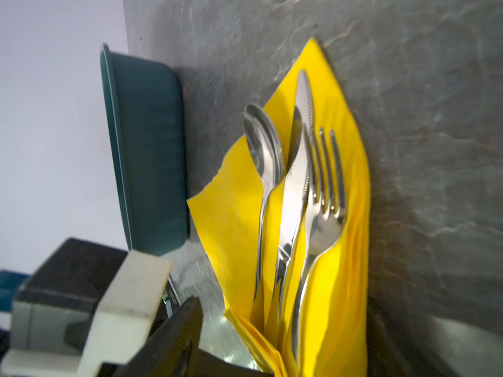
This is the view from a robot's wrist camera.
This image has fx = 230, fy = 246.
Query: Is a small rightward camera yaw a good way to centre the dark teal tray near <140, 82>?
Result: no
Query: Which side of the dark teal tray near <140, 82> do I nudge, left or right, so it ends up closer to the middle of the image?
Result: left
